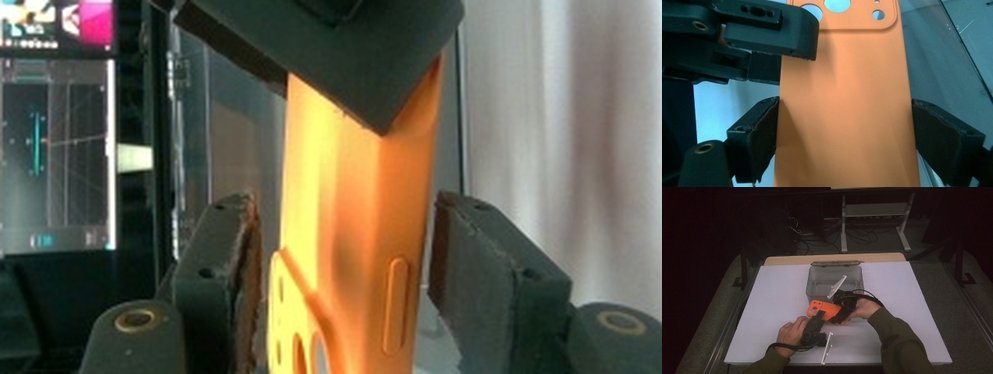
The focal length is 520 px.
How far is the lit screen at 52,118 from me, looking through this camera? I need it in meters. Roughly 1.47 m
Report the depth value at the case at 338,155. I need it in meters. Roughly 0.11 m
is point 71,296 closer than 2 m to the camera Yep
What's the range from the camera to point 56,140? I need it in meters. Roughly 1.46 m
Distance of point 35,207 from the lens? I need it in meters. Roughly 1.41 m
